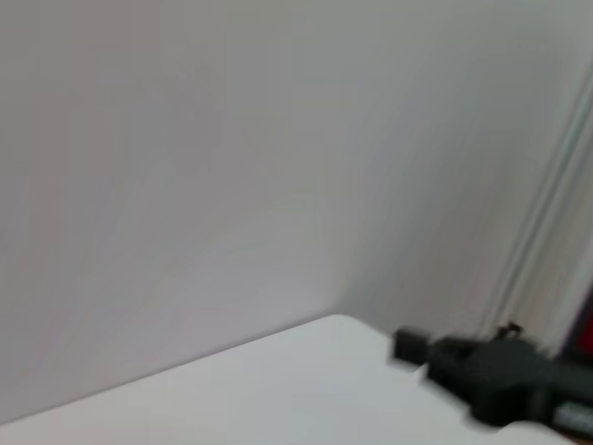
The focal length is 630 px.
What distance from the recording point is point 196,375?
21.66 inches

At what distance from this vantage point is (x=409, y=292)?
892 millimetres

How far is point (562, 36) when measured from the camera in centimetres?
93.9

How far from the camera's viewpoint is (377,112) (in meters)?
0.63

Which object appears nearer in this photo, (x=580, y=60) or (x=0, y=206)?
(x=0, y=206)

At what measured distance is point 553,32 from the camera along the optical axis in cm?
90.3

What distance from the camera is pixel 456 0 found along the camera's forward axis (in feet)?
2.16

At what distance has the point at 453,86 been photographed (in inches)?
28.88

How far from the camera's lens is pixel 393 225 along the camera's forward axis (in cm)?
76.7

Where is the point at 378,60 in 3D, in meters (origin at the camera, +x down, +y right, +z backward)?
(-0.153, 0.077, -0.595)

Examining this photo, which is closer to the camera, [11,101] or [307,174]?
[11,101]

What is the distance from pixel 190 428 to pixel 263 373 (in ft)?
0.38

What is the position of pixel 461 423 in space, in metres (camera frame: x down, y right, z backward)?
(0.193, 0.158, -0.606)

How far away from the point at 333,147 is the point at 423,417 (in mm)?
269

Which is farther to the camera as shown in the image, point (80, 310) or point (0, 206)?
point (80, 310)

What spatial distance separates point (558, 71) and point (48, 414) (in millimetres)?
874

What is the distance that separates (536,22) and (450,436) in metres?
0.56
